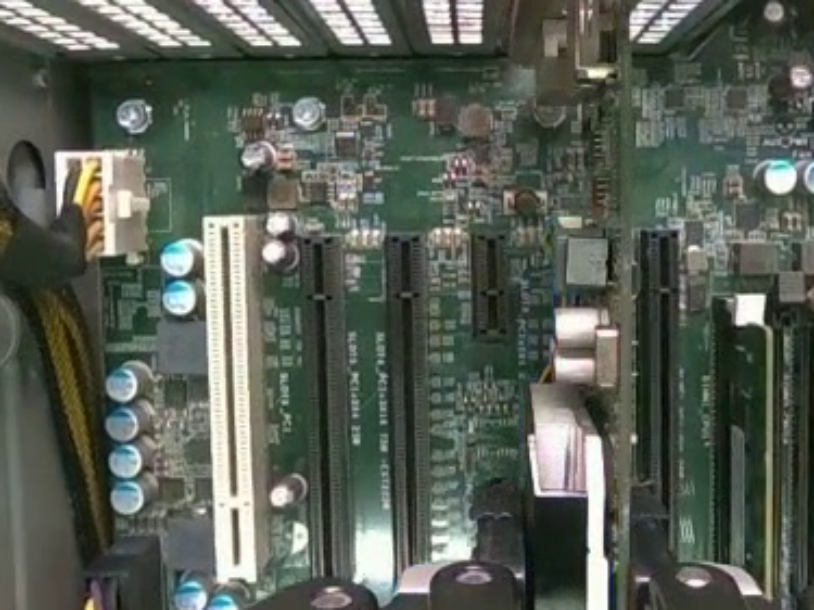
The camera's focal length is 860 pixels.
Query: In a list sorted by increasing x-coordinate, would an object exactly at the image centre come before or after the white PCI connector?
Result: after
Query: Someone directly in front of the camera, looking back at it, wants to face the white PCI connector. Should they turn left or right?
Result: right
